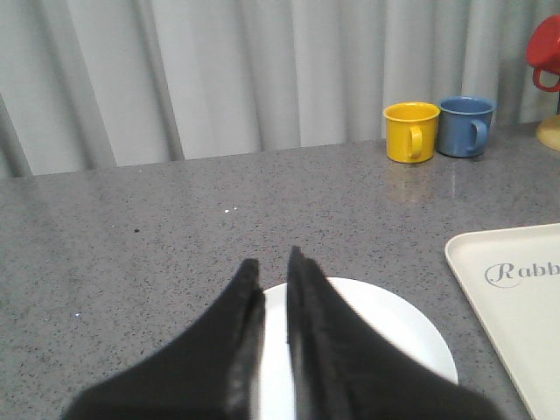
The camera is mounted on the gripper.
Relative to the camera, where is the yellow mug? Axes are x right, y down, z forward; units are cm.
17.7, -9.5, 58.3
